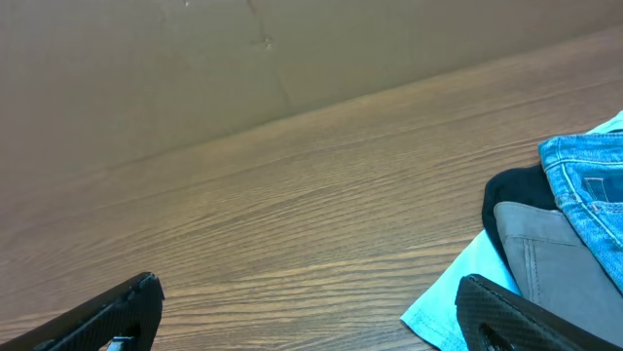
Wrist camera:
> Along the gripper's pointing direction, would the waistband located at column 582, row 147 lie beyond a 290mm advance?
no
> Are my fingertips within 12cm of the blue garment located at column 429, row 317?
no
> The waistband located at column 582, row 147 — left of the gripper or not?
no
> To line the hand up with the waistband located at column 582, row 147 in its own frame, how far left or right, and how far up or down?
254mm right, 27mm down
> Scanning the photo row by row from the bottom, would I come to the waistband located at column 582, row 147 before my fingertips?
no
